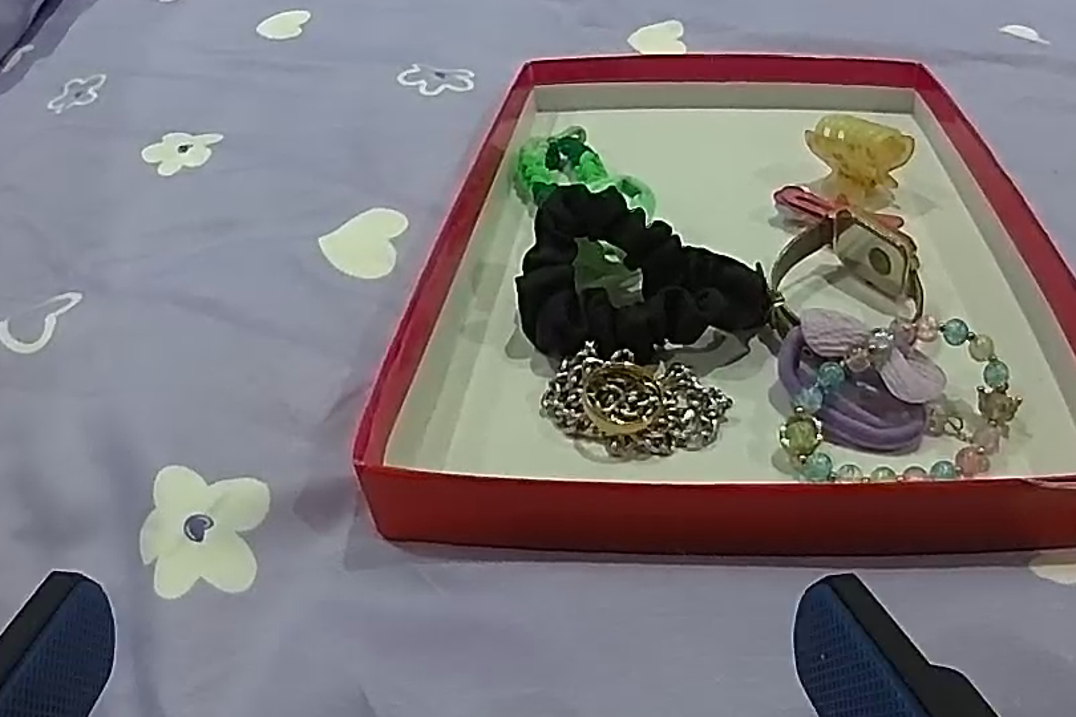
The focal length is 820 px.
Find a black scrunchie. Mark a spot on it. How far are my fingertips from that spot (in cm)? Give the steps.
Where the fingertips would meet: pixel (452, 562), depth ≈ 13.1 cm
Black scrunchie: pixel (694, 292), depth ≈ 25.6 cm
Forward = object depth - fingertip depth = 25.6 - 13.1 = 12.5 cm
Right of the fingertips ≈ 7.7 cm
Down from the fingertips ≈ -5.3 cm
Straight-line distance = sqrt(forward^2 + right^2 + down^2) = sqrt(12.5^2 + 7.7^2 + (-5.3)^2) = 15.6 cm
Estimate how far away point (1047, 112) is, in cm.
34.6
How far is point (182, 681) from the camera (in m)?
0.188
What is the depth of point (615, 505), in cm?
18.2
